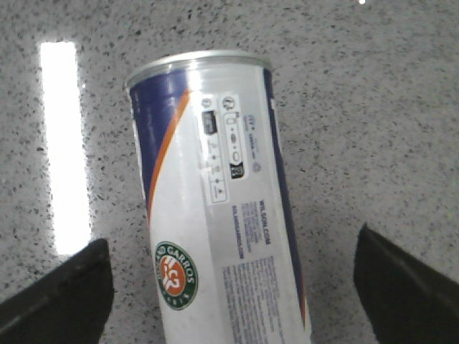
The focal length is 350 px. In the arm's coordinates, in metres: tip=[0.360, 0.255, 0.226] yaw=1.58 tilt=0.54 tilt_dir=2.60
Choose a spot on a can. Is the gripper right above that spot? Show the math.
Can: at (223, 214)
Spot straight below the gripper: (211, 247)
Offset right in the image ≈ 0.005 m
Offset up in the image ≈ 0.014 m
Image right, in the arm's axes = (cos(yaw), sin(yaw)) = (cos(1.58), sin(1.58)) = (-0.009, 1.000)
Image up, in the arm's axes = (-sin(yaw), cos(yaw)) = (-1.000, -0.009)
Move = offset right * image right + offset up * image up = 0.005 * (-0.009, 1.000) + 0.014 * (-1.000, -0.009) = (-0.014, 0.005) m
Target = tip + move = (0.360, 0.255) + (-0.014, 0.005) = (0.346, 0.260) m
Length of the move = sqrt((-0.014)^2 + 0.005^2) = 0.015 m
Lined up (within 0.02 m)? 0.015 < 0.02, so yes
